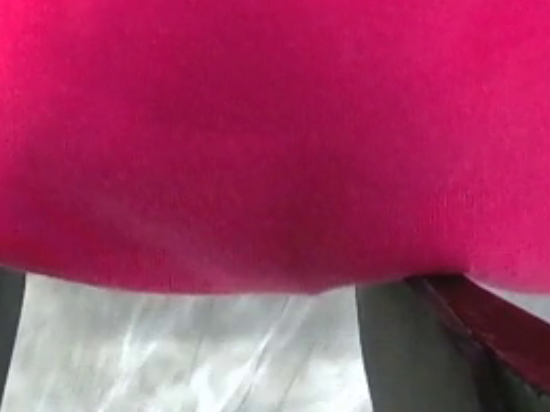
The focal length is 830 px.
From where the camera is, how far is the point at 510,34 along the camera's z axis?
12.7cm

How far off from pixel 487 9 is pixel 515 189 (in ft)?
0.098

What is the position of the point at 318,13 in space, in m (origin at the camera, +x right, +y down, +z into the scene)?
(0.006, -0.029, 0.122)

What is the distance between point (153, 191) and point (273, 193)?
0.019 metres

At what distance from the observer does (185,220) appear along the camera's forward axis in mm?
132

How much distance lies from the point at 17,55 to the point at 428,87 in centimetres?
6.2

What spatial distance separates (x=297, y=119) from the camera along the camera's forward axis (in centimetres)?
12.8

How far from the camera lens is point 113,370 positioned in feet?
0.574

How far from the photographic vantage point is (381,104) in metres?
0.129

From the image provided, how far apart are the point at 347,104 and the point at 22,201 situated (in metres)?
0.052

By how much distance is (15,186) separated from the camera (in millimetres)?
125

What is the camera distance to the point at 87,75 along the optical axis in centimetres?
12.1

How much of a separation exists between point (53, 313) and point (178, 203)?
49 mm

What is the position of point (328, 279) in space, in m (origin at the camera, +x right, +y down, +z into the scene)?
(0.009, 0.012, 0.142)

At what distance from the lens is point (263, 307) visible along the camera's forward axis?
16.7cm

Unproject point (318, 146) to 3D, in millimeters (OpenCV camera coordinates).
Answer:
(7, -9, 130)

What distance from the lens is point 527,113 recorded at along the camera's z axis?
13.2cm
